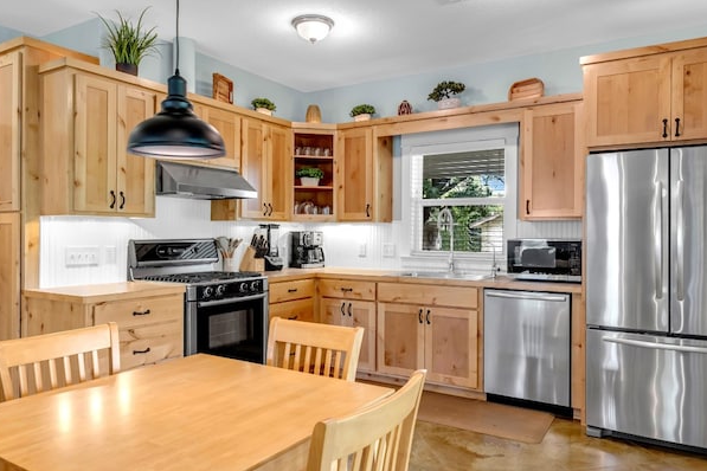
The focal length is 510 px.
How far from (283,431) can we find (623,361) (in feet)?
8.38

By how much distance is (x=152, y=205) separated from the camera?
3585 mm

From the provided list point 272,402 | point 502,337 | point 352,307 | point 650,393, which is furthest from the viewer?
point 352,307

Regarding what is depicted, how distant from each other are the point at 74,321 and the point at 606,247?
3.19 m

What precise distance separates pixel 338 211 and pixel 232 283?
4.83 ft

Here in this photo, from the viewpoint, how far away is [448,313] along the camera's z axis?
3.90 metres

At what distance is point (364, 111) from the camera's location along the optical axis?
4770 millimetres

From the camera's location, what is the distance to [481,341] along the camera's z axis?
377 cm

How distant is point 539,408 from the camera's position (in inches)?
142

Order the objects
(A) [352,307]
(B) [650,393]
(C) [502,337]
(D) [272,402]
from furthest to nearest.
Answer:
(A) [352,307] → (C) [502,337] → (B) [650,393] → (D) [272,402]

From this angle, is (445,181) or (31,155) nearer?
(31,155)

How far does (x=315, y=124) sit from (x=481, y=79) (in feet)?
5.11

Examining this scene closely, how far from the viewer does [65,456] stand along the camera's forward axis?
3.75 ft

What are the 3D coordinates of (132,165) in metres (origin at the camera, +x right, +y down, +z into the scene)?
(-1.49, -0.47, 3.46)

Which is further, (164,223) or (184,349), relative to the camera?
(164,223)

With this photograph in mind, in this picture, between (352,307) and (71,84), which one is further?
(352,307)

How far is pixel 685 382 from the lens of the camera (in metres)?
2.90

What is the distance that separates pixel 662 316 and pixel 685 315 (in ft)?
0.37

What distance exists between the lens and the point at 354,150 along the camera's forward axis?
15.6 feet

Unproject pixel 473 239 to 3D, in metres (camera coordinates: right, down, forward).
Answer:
(1.06, 0.04, 4.52)

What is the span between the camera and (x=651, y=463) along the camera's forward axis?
281 centimetres

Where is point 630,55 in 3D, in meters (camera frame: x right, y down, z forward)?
(1.70, -1.10, 3.09)

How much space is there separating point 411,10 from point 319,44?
0.93m
